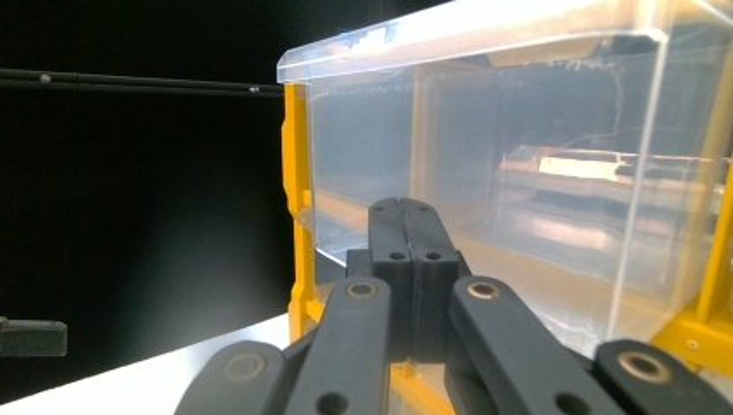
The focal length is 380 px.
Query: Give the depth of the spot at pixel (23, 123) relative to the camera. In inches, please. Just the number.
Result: 35.0
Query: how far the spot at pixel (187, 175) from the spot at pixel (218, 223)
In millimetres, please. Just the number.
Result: 177
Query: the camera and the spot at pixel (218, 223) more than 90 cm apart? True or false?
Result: true
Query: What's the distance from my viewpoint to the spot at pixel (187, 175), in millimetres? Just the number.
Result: 1124
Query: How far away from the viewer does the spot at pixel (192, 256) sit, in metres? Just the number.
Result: 1.161
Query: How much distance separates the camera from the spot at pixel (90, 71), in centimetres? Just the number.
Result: 95.0
